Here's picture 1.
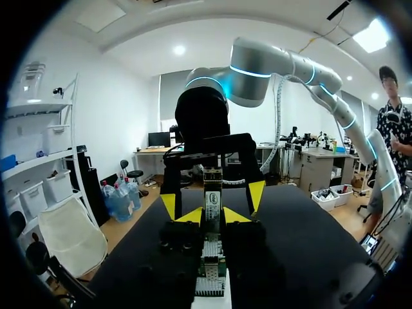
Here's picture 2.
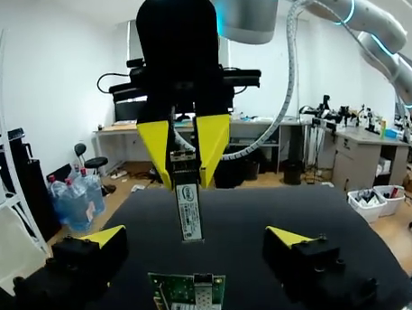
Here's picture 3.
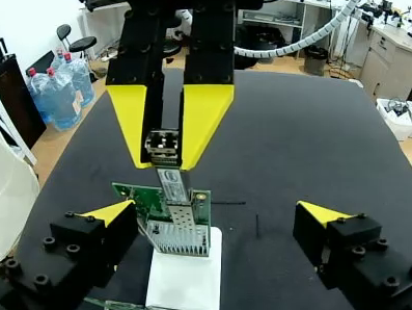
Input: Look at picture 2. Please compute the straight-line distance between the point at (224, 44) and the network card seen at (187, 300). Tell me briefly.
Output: Roughly 2.99 m in a straight line.
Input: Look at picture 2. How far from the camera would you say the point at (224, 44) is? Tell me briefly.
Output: I'd estimate 2.50 m.
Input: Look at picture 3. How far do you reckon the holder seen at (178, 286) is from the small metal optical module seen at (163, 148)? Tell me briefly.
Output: The distance is about 0.19 m.
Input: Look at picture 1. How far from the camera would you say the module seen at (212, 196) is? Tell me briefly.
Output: Depth: 0.10 m.
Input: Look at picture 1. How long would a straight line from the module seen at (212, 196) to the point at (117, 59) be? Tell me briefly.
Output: roughly 2.91 m
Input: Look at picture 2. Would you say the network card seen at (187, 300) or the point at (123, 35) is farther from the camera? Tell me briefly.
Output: The point at (123, 35) sits farther back.
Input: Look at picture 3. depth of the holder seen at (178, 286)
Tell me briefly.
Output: Looks like 0.21 m.
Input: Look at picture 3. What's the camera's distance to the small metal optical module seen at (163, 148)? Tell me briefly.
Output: About 0.09 m from the camera.
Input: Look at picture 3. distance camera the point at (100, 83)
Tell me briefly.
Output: Depth: 1.99 m.
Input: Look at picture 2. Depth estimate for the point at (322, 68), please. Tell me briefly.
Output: 2.33 m or so.
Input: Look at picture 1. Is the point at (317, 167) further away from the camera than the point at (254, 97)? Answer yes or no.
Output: Yes
